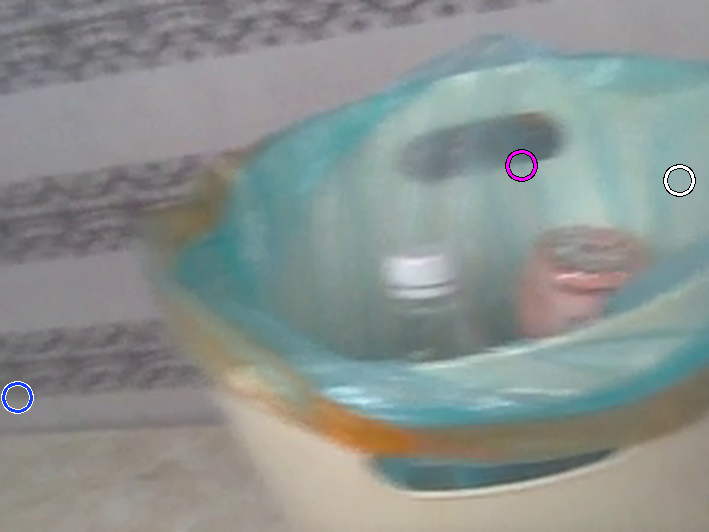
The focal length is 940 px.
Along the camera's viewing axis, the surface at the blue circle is 87.2 centimetres out.
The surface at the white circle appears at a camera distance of 44.2 centimetres.
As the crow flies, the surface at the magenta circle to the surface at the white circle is 9.3 centimetres.
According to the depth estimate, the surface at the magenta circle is 50.7 centimetres from the camera.
